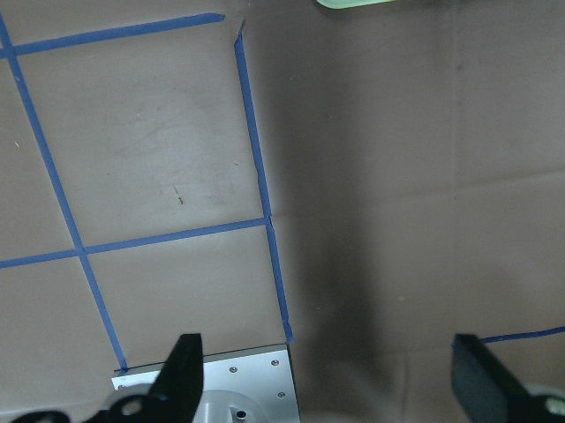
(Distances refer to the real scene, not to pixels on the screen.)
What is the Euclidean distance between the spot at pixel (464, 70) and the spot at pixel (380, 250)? About 0.238 m, straight-line.
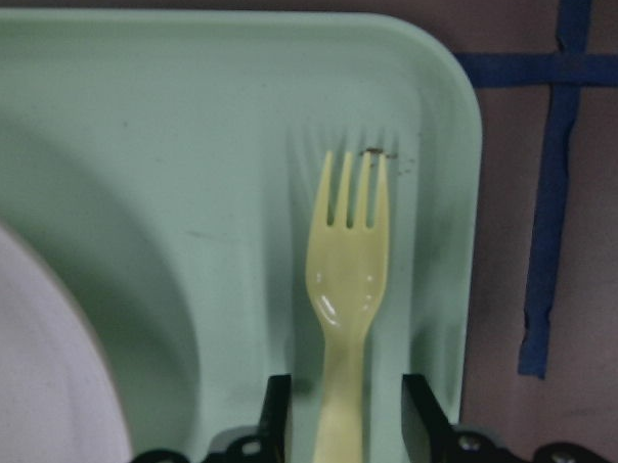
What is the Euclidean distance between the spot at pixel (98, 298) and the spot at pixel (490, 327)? About 0.129 m, straight-line.
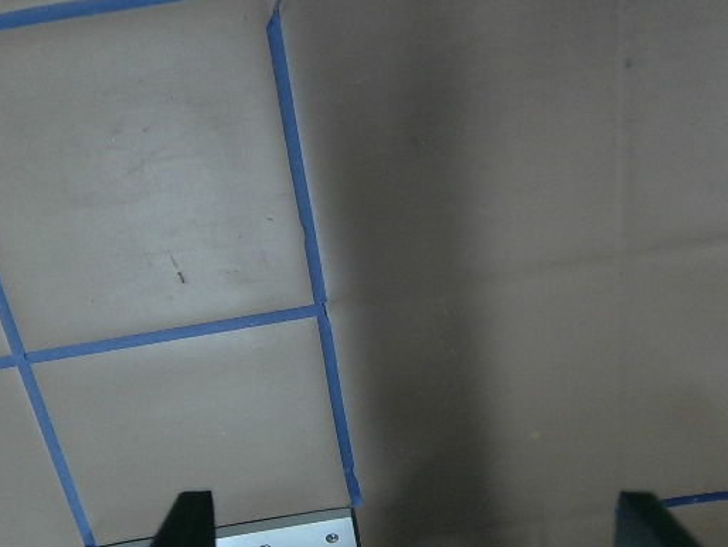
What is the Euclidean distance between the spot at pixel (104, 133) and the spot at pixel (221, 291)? About 0.139 m, straight-line.
